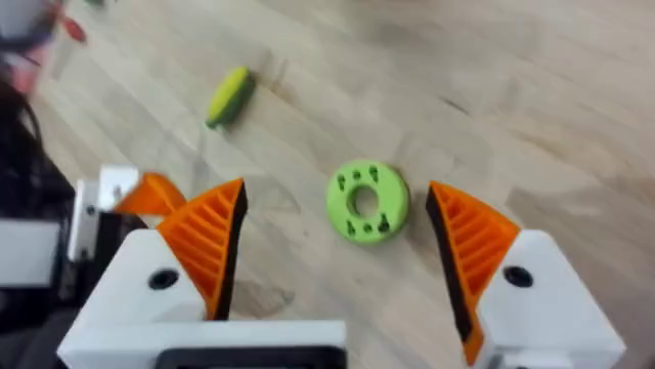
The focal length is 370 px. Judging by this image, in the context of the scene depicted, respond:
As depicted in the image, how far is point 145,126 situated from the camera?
603 mm

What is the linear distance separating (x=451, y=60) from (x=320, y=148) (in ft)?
0.56

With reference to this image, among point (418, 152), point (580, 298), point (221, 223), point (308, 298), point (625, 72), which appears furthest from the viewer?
point (308, 298)

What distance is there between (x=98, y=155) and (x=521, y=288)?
726 millimetres

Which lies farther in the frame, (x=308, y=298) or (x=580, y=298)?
(x=308, y=298)

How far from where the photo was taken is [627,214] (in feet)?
0.99

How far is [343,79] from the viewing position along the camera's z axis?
433 mm

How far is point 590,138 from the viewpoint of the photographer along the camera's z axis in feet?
1.03

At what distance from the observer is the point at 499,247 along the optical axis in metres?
0.13

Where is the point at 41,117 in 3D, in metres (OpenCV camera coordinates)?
(-0.598, -0.127, 0.770)

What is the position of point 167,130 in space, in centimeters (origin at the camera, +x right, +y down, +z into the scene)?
(-25.4, -7.5, 57.7)

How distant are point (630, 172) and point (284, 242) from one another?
1.153 feet

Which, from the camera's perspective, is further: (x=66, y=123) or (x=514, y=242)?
(x=66, y=123)

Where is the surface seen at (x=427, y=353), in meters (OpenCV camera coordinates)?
(0.096, 0.175, 0.376)

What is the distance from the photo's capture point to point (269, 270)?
47.2 centimetres

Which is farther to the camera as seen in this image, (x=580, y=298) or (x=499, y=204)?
(x=499, y=204)

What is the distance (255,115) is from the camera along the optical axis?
1.621 feet

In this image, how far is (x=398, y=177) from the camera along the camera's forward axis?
38.0 centimetres

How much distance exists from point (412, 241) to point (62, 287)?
1.088 ft

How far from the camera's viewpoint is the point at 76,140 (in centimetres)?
69.9

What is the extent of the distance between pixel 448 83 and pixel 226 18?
13.08 inches

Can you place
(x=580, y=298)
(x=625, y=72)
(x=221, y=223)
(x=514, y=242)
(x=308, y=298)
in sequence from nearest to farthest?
(x=580, y=298) → (x=514, y=242) → (x=221, y=223) → (x=625, y=72) → (x=308, y=298)

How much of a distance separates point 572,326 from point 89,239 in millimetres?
380
